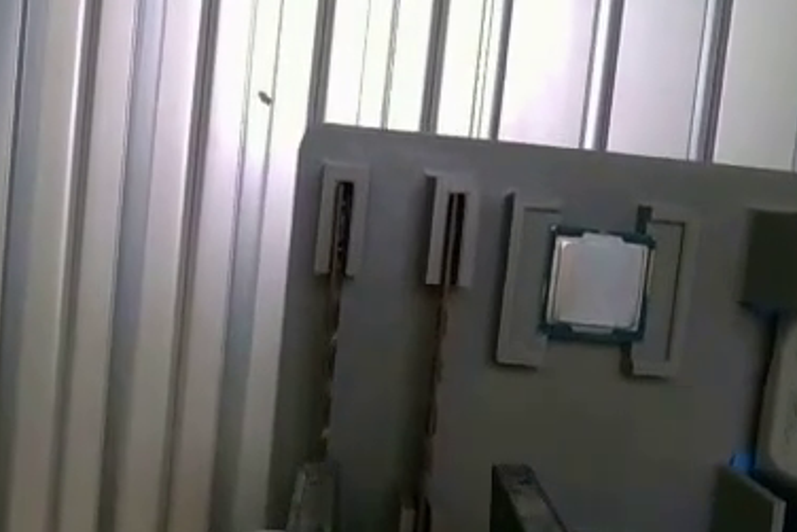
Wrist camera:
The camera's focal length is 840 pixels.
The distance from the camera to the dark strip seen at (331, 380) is 29.2 centimeters.
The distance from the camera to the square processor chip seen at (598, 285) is 28.2 centimeters.
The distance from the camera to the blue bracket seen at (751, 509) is 27.8 centimeters.
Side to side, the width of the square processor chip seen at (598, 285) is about 3.3 centimeters.
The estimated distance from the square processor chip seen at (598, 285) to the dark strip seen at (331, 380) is 9.7 centimeters.
